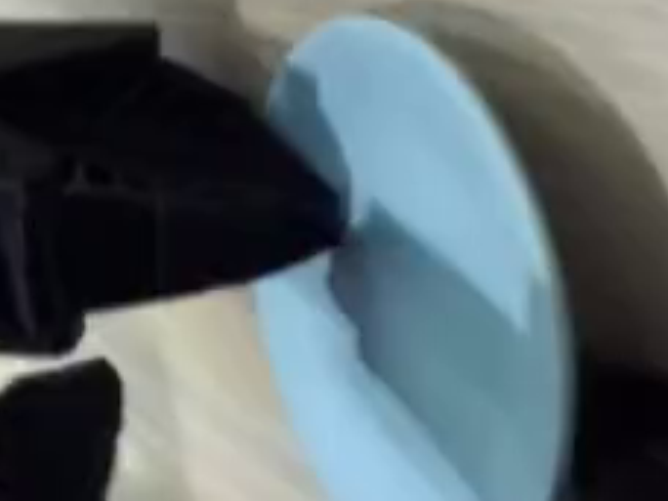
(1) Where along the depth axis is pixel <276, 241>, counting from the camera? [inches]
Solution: 8.4
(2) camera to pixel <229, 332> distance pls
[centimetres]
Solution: 29.8
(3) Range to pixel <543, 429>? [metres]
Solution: 0.180
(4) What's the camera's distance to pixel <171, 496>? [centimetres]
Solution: 36.4
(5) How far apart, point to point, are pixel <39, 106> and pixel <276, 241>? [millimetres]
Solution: 58
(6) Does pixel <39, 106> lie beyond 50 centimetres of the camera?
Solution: no
